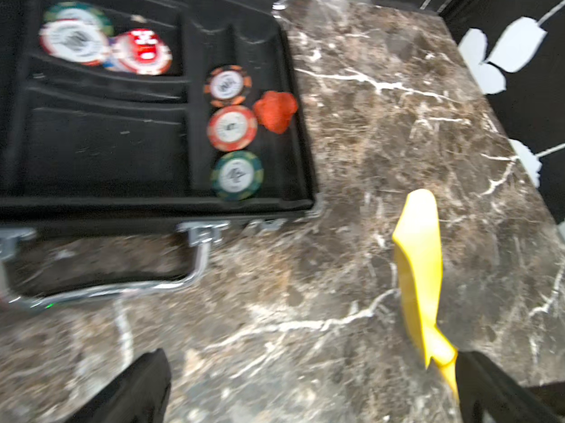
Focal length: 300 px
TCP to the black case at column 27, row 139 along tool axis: 0.121 metres
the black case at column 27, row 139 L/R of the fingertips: Left
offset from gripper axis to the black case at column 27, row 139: Left: 0.177 metres, up: 0.030 metres
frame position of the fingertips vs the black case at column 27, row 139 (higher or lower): Lower
